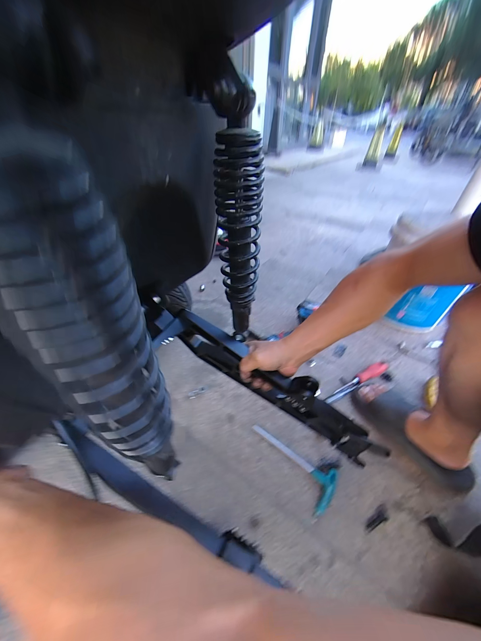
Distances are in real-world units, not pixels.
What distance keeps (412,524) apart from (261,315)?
642 mm

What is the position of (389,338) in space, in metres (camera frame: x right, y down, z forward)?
(0.503, 0.061, 0.789)

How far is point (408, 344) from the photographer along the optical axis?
76.7 centimetres

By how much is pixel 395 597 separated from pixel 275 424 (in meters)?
0.31

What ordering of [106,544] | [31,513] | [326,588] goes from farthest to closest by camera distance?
[326,588] → [31,513] → [106,544]

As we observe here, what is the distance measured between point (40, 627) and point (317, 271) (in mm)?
1221

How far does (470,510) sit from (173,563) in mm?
599

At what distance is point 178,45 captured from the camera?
5.37 inches

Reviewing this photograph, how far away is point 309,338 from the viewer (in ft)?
1.27

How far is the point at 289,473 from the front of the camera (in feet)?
1.60

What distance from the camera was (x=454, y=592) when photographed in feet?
1.21

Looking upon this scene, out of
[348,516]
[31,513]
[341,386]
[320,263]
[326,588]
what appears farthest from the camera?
[320,263]

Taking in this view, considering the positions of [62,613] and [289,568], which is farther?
[289,568]

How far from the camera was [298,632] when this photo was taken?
0.367 feet

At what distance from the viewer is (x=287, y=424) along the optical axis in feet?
1.85

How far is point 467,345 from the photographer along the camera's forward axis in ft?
0.97

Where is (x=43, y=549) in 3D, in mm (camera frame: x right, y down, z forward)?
(-130, 151, 153)

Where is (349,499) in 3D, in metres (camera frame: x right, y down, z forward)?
(0.212, 0.350, 0.455)

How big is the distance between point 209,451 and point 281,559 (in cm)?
21.7

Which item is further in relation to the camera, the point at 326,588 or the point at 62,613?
the point at 326,588

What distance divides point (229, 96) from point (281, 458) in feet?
1.94

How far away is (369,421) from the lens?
0.57 m

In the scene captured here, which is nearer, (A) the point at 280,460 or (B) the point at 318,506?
(B) the point at 318,506
